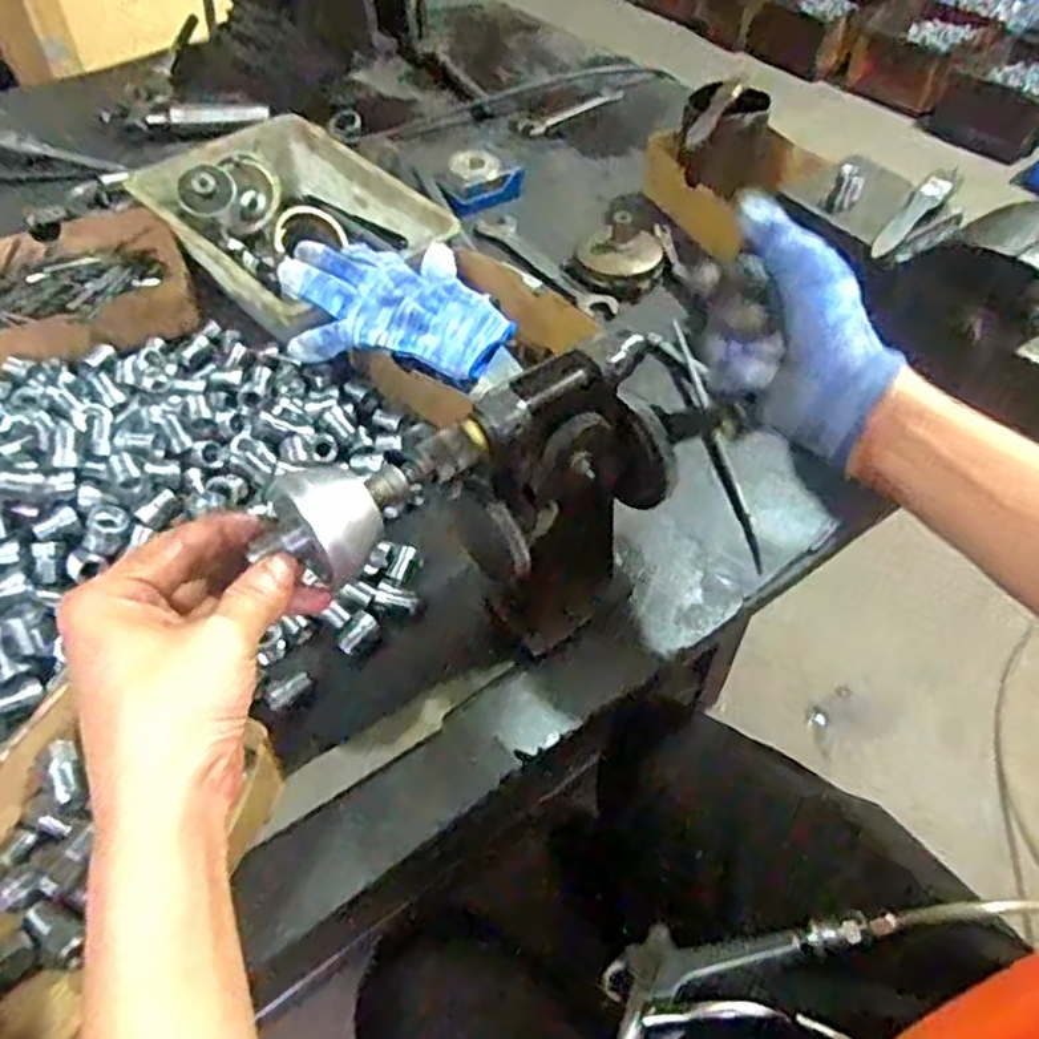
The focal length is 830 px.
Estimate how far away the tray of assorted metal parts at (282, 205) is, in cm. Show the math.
Endpoints: (123, 184), (459, 228)
True size ≈ 28.3 cm
Apparent size = √((459 − 123)² + (228 − 184)²) = 339 px
Distance = focal length × true size ÷ apparent size = 830 × 28.3 ÷ 339 = 69.3 cm
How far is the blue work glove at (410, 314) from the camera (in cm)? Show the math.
Endpoints: (281, 290), (514, 326)
True size ≈ 17.6 cm
Apparent size = √((514 − 281)² + (326 − 290)²) = 236 px
Distance = focal length × true size ÷ apparent size = 830 × 17.6 ÷ 236 = 61.9 cm
